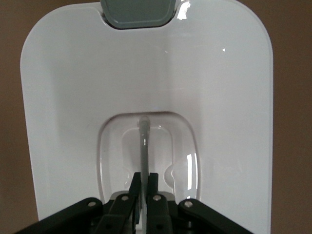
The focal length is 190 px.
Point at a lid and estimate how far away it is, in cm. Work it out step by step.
Position in the image: (219, 97)
Edge pixels: (25, 117), (273, 117)
Apparent span = 273 − 25 = 248 px
Real span ≈ 23.2 cm
Distance = focal length × real span / apparent span = 190 × 23.2 / 248 = 17.8 cm
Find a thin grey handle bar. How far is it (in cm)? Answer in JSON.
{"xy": [143, 141], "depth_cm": 16.9}
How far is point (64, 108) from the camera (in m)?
0.173
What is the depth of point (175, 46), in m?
0.163
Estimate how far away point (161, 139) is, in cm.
17.1
